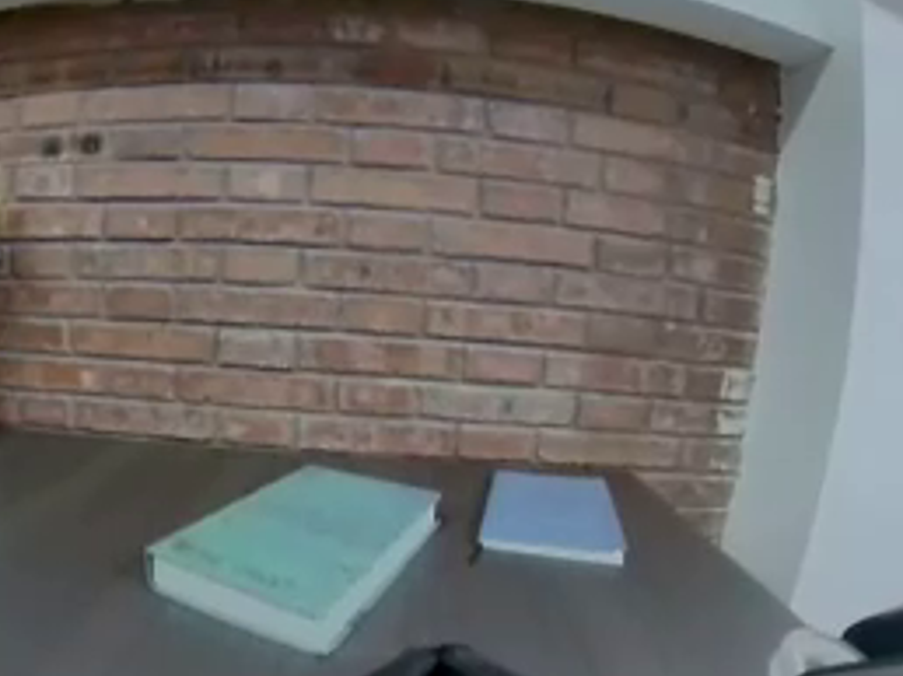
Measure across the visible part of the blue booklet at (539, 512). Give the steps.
Physical span: about 14.6 cm
Edges: (487, 506), (616, 523)
Span in the image = sqrt((616 - 487)^2 + (523 - 506)^2) = 130 px
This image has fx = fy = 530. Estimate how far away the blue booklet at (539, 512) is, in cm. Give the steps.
Depth = focal length * physical span / span in the image = 530 * 14.6 / 130 = 59.5 cm
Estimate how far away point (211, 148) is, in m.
0.679
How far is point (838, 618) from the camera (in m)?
0.650
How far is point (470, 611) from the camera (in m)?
0.405
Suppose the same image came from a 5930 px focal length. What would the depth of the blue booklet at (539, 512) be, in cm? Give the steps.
Depth = focal length * physical span / span in the image = 5930 * 14.6 / 130 = 666.0 cm
